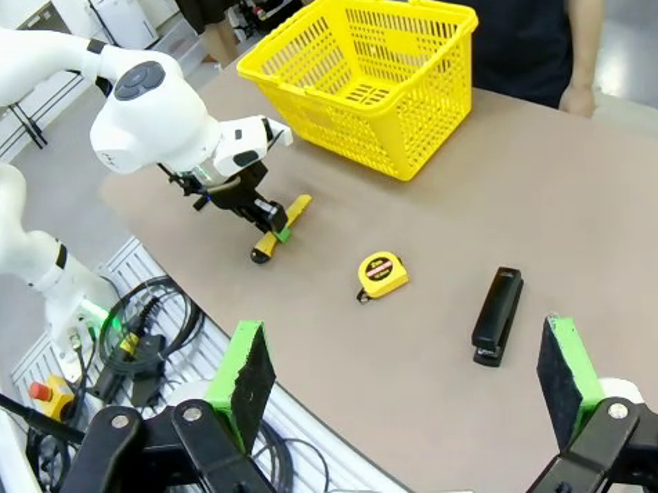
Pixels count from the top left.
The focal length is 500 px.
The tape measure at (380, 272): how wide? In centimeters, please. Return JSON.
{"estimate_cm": 6.0}
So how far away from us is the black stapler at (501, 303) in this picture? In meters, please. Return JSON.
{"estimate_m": 0.567}
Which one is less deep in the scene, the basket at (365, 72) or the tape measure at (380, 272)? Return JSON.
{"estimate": "tape measure"}
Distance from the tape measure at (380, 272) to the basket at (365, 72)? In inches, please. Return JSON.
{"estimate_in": 18.4}
